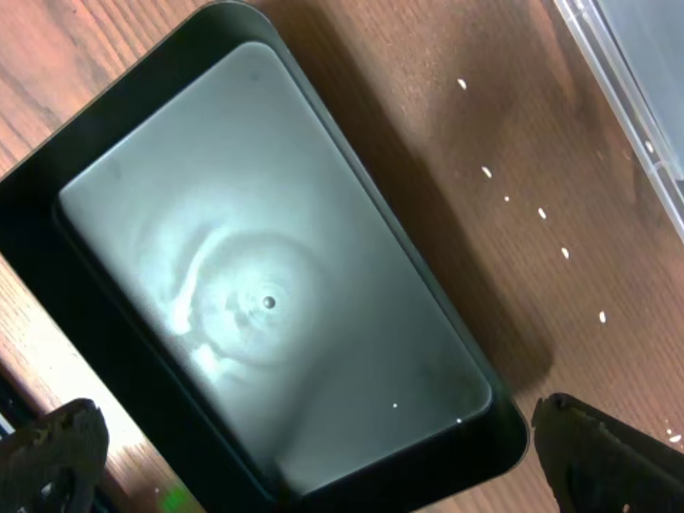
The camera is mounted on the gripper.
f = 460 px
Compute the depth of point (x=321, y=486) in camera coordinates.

30.3 cm.

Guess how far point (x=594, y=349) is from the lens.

26.7 cm from the camera.

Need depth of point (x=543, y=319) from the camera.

Its depth is about 26.5 cm.

